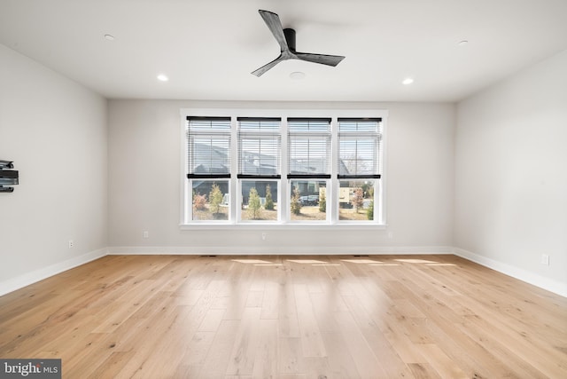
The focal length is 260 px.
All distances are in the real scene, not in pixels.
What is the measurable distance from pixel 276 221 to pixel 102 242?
314 centimetres

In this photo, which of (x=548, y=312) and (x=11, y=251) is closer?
(x=548, y=312)

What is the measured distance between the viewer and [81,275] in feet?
11.7

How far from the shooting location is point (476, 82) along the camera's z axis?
3896 mm

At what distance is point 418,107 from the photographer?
4812 mm

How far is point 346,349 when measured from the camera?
1.95 m

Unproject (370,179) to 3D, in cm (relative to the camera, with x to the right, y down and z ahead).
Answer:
(167, -19, 489)

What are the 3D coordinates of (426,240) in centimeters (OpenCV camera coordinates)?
(269, 97, 481)

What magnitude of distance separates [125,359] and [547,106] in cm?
521

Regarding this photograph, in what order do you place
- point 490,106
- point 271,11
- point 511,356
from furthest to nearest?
1. point 490,106
2. point 271,11
3. point 511,356

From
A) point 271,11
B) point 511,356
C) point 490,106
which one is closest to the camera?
point 511,356

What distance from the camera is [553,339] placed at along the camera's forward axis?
2098mm

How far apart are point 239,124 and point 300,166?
139cm

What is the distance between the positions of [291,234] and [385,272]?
1.73 metres

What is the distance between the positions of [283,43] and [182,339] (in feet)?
9.07

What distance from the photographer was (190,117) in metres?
4.78

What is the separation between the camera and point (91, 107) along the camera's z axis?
431 centimetres

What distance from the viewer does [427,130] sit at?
4816 mm

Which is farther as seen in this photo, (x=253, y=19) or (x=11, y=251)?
(x=11, y=251)

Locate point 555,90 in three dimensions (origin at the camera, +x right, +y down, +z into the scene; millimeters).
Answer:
(3359, -1217, 3168)

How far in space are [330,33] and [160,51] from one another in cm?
198

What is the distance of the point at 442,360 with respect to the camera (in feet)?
5.99

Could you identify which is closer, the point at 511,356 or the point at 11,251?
the point at 511,356
